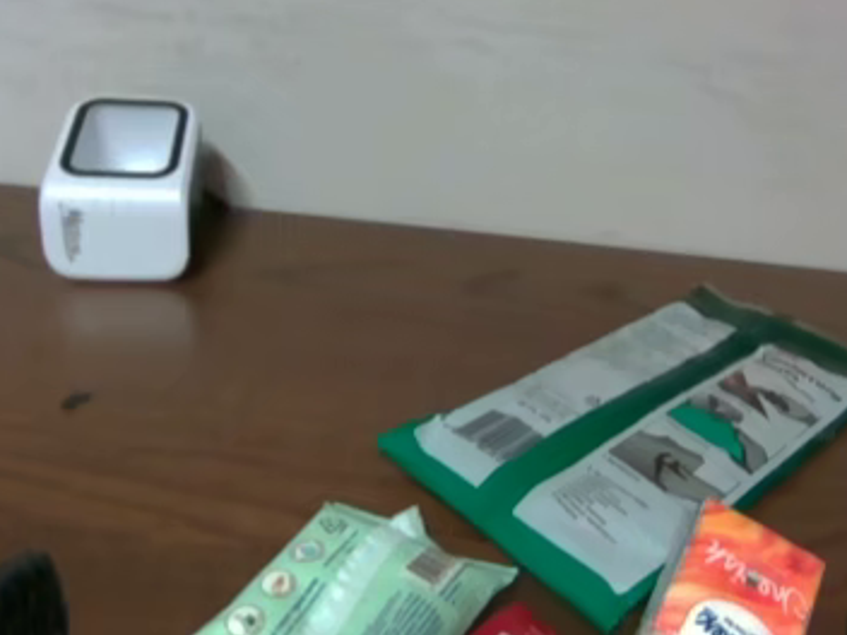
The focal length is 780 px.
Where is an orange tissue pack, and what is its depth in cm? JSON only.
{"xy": [725, 621], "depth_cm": 26.6}
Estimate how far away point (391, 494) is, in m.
0.356
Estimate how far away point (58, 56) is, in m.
0.575
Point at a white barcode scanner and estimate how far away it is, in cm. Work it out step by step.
Location: (114, 196)
Endpoints: (42, 190), (191, 190)
Span in pixels = 191 − 42 = 149 px
Actual span ≈ 8.8 cm
Distance from the camera = focal length × actual span / span in pixels = 780 × 8.8 / 149 = 46.1 cm
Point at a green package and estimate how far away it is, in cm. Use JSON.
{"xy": [682, 412], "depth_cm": 40.1}
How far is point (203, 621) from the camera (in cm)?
28.8
